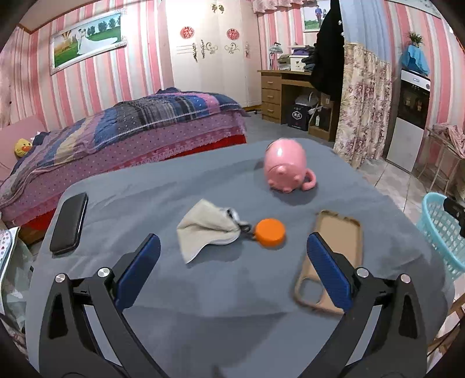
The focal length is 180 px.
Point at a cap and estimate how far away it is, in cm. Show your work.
Position in the image: (270, 233)
Edge pixels: (252, 233), (286, 233)
Apparent span = 286 - 252 = 34 px
Real span ≈ 4.4 cm
Depth = focal length × real span / apparent span = 180 × 4.4 / 34 = 23.3 cm
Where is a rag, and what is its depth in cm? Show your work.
Position in the image: (209, 230)
Edge pixels: (178, 239), (235, 211)
Apparent span = √((235 - 178)² + (239 - 211)²) = 64 px
Real span ≈ 8.5 cm
Depth = focal length × real span / apparent span = 180 × 8.5 / 64 = 23.9 cm
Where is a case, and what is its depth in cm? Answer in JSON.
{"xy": [341, 237], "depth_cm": 20.7}
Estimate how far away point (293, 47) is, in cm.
177.6
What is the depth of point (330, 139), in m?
1.725
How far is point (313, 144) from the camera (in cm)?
44.1
